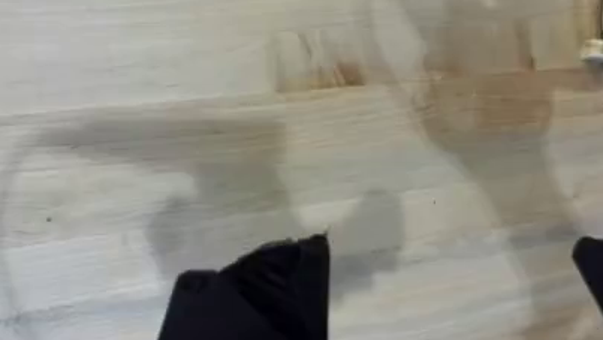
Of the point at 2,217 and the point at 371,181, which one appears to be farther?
the point at 371,181

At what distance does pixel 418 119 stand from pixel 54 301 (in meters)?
0.318

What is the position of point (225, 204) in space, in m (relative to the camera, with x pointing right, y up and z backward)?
(-0.059, -0.027, -0.428)

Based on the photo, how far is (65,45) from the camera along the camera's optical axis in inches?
15.90

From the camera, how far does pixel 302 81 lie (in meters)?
0.442

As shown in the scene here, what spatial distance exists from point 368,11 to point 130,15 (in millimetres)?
185

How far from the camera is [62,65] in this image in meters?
0.403

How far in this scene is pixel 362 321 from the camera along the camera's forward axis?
45.3cm

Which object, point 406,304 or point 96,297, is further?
point 406,304

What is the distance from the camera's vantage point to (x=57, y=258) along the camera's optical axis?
15.80 inches

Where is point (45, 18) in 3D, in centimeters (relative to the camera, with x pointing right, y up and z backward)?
(-17.9, 10.5, -40.1)

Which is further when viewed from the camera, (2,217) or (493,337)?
(493,337)

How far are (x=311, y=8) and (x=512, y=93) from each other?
194 millimetres

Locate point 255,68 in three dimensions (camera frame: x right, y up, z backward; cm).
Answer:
(-3.5, 7.9, -43.4)

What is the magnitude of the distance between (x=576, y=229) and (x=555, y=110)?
0.376ft

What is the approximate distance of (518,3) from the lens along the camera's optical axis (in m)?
0.486

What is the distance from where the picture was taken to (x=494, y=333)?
18.91 inches

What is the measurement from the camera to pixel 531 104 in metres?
0.489

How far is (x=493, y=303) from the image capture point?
480mm

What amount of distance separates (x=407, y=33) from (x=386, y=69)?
0.117 ft

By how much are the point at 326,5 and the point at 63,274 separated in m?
0.288
